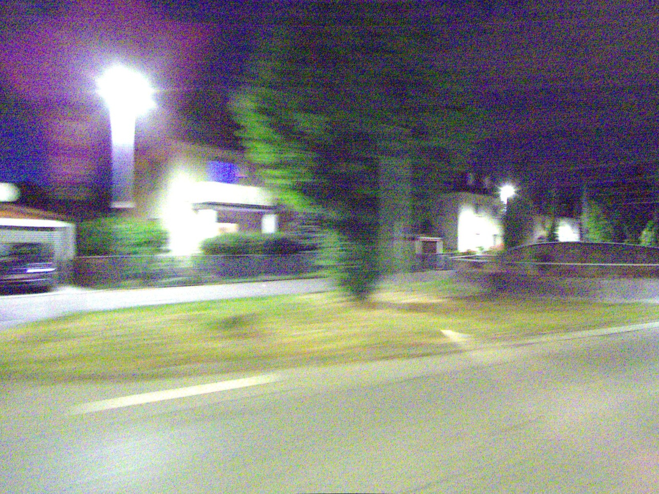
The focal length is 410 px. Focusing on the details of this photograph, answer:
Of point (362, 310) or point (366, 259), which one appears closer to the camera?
point (362, 310)

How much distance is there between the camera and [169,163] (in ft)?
61.2

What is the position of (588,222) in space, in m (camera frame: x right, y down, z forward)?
(22.33, -2.02, 33.92)

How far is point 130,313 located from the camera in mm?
7141

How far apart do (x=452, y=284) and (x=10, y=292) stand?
12300 mm

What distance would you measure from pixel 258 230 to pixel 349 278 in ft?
30.8

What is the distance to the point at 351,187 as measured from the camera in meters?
8.66

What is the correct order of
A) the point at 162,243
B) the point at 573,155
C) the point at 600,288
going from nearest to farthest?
the point at 600,288, the point at 162,243, the point at 573,155

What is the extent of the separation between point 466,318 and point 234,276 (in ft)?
38.0

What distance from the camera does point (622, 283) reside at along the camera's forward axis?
32.1ft

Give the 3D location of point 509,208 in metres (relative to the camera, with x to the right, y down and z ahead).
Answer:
(9.34, -1.91, 20.60)

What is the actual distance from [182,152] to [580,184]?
26431 millimetres

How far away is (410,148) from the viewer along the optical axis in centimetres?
796

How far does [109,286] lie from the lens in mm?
12731

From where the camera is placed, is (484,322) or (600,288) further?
(600,288)

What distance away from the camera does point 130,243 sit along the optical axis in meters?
15.4

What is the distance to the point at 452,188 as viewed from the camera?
3663 cm

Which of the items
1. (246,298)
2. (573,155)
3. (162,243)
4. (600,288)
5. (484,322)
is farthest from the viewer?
(573,155)

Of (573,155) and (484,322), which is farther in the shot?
(573,155)

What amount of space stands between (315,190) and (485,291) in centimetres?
513

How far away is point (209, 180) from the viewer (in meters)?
18.0

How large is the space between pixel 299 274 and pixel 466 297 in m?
9.30

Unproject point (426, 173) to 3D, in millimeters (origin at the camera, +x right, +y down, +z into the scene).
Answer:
(1987, -1441, 8198)
